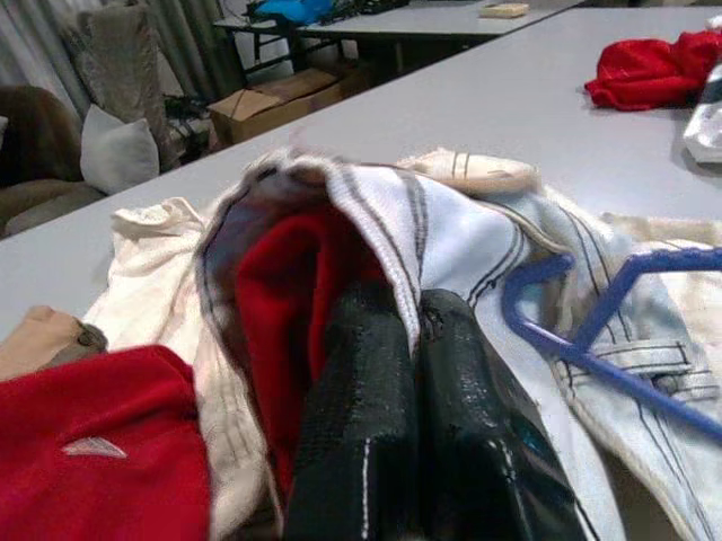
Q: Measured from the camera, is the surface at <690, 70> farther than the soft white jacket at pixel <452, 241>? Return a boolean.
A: True
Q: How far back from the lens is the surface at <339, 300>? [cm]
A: 7.7 cm
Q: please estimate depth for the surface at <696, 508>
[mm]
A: 116 mm
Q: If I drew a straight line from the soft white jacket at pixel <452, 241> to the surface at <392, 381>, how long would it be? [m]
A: 0.054 m
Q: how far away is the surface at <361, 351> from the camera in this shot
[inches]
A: 2.6 in
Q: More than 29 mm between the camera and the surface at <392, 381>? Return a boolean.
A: True
